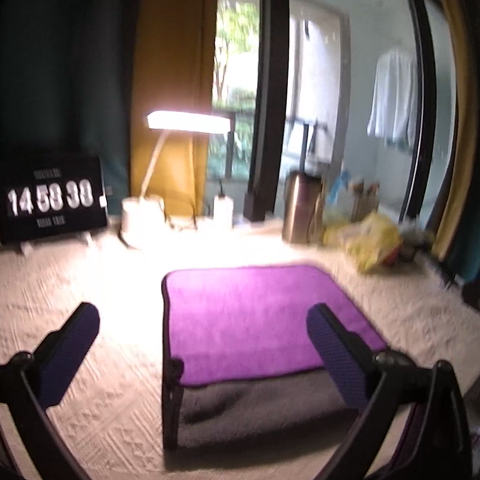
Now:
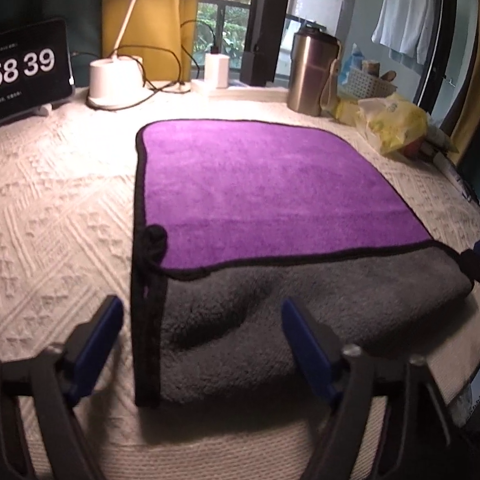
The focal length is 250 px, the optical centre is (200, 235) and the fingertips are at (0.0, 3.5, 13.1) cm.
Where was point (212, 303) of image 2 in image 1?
[207, 400]
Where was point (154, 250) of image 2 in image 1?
[176, 372]
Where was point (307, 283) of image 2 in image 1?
[267, 390]
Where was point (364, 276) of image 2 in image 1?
[308, 386]
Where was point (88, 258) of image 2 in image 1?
[135, 373]
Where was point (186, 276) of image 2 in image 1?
[193, 387]
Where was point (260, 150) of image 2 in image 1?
[251, 294]
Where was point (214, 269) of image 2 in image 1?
[210, 384]
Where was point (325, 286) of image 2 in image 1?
[278, 392]
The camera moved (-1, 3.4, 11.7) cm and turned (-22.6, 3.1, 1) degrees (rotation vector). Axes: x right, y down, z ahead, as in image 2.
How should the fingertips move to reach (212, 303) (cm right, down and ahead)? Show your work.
In image 1: (207, 400)
Lens distortion: too large to triangulate
Depth ≈ 12.3 cm
Right of the camera = (x - centre x) * depth / focal length = (212 - 200) * 12.3 / 250 = 0.6 cm
Down from the camera = (y - centre y) * depth / focal length = (303 - 235) * 12.3 / 250 = 3.3 cm
From the fingertips = (right, down, depth) - fingertips = (0.6, 3.3, 12.3) - (0.0, 3.5, 13.1) = (0.6, -0.2, -0.8) cm
Between the fingers? yes
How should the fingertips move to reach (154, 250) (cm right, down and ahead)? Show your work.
In image 1: (176, 372)
Lens distortion: too large to triangulate
Depth ≈ 15.2 cm
Right of the camera = (x - centre x) * depth / focal length = (154 - 200) * 15.2 / 250 = -2.8 cm
Down from the camera = (y - centre y) * depth / focal length = (250 - 235) * 15.2 / 250 = 0.9 cm
From the fingertips = (right, down, depth) - fingertips = (-2.8, 0.9, 15.2) - (0.0, 3.5, 13.1) = (-2.8, -2.6, 2.1) cm
Between the fingers? no
